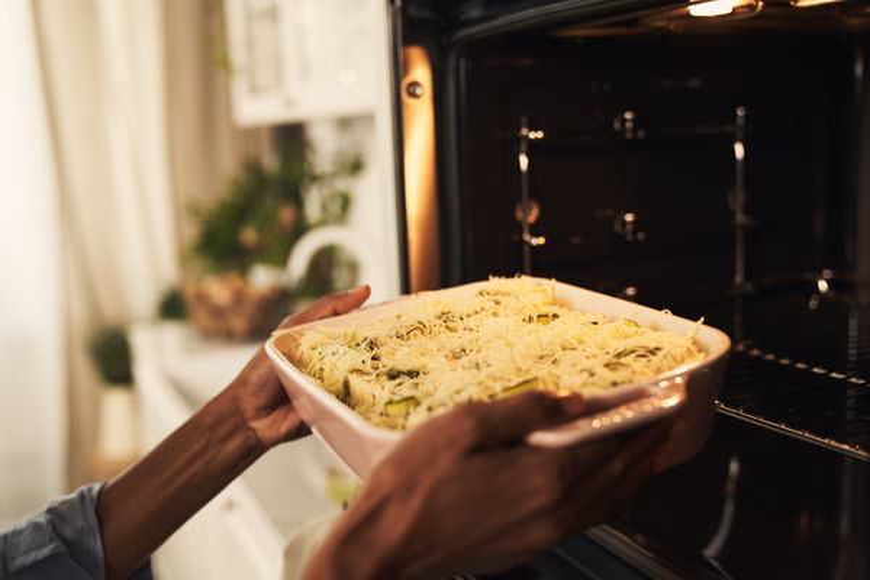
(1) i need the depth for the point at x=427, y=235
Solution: 1.62 meters
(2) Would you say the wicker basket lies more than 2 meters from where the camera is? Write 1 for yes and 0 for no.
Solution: 1
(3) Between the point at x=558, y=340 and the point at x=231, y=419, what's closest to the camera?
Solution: the point at x=558, y=340
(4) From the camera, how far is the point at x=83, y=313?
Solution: 4.33 meters
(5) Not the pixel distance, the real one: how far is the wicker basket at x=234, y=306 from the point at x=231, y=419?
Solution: 1.71 meters
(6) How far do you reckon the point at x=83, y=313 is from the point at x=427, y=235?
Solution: 2.93 meters
